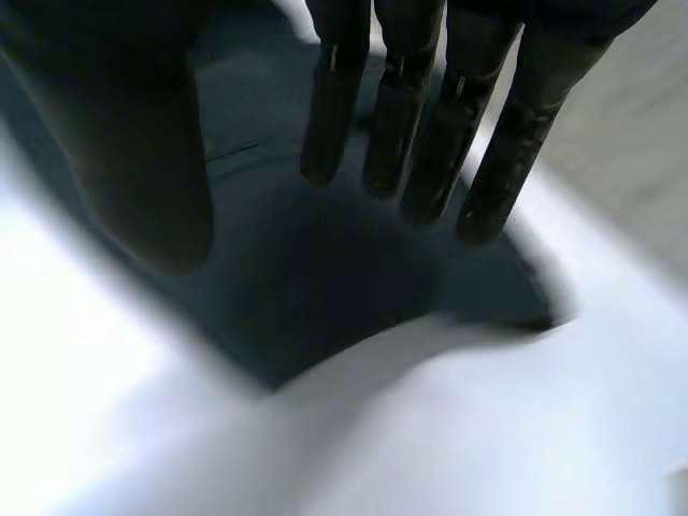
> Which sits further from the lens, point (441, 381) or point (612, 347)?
Point (612, 347).
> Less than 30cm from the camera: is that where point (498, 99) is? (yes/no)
No.
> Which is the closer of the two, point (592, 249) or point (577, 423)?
Point (577, 423).
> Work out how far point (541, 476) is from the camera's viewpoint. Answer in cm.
27.5cm.
